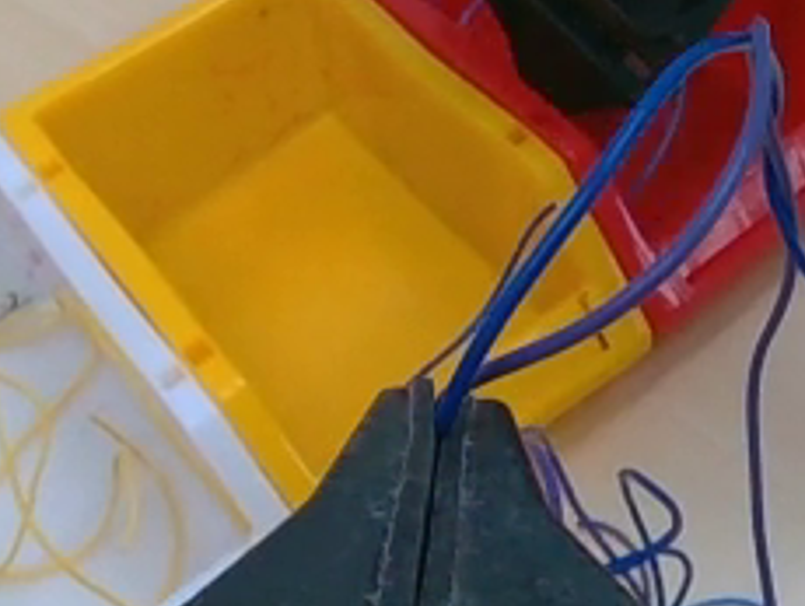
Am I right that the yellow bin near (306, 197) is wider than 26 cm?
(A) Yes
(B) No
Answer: B
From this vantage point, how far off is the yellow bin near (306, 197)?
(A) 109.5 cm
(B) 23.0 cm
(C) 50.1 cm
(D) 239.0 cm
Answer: C
